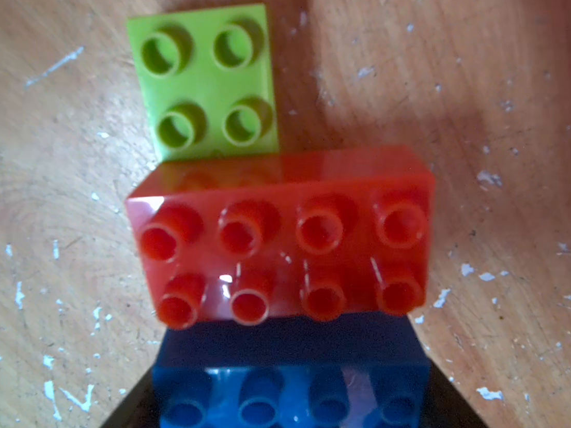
Q: Compared with the lime brick @ (201, 53), is the blue lego brick @ (332, 393) down or up in the picture?
A: down
Q: To reach the lime brick @ (201, 53), which way would the blue lego brick @ (332, 393) need to slide across the image, right or left?
A: left
